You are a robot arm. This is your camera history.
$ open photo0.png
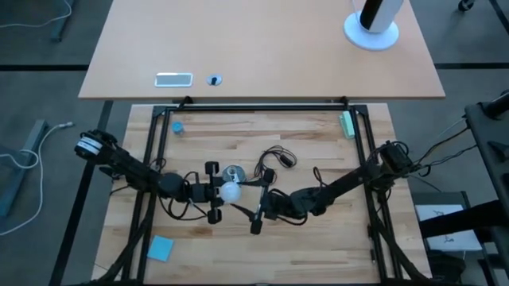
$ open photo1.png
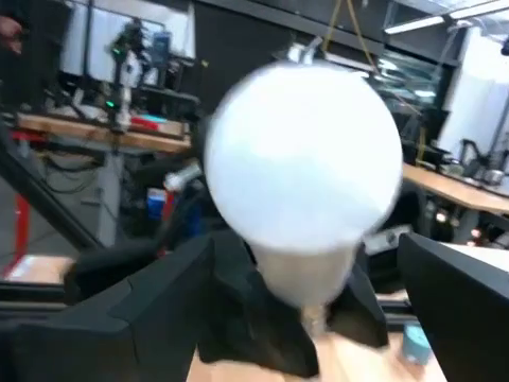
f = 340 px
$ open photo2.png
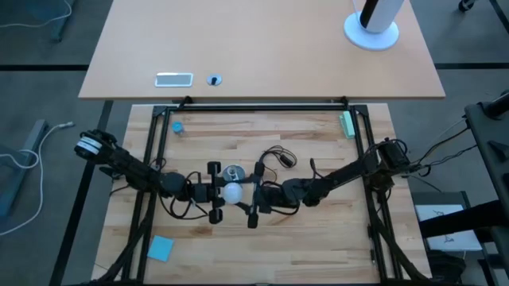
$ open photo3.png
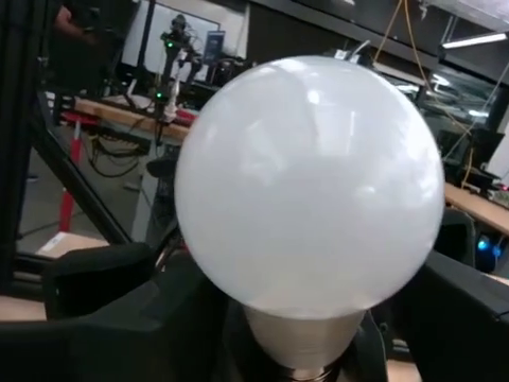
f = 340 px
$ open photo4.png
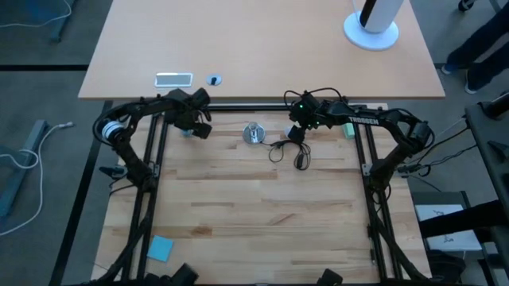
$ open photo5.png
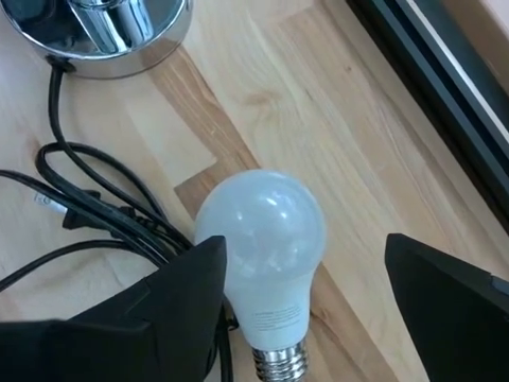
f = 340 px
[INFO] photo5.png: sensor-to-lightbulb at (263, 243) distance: 0.135m.
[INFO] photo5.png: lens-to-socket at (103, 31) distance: 0.181m.
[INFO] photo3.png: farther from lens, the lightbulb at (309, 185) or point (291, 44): Point (291, 44).
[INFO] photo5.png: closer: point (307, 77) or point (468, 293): Point (468, 293).
